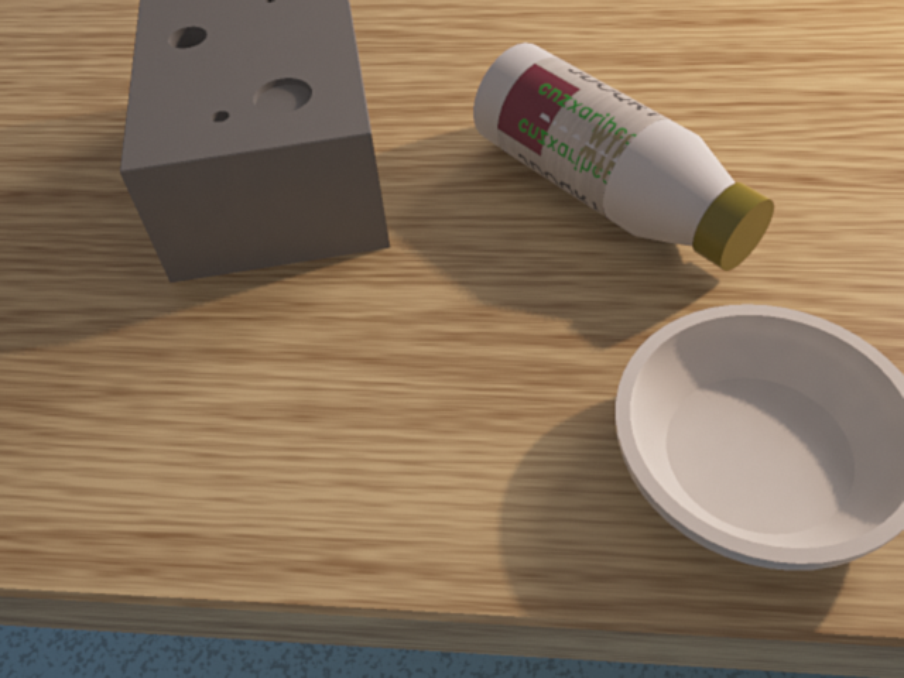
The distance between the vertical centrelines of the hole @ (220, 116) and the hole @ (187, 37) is 5.8 cm.
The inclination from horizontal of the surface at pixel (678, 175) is 32 degrees.
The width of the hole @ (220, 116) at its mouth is 0.7 cm.
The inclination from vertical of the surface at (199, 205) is 0 degrees.
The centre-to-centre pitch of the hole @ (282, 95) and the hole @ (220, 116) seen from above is 2.5 cm.
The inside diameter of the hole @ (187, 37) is 1.6 cm.
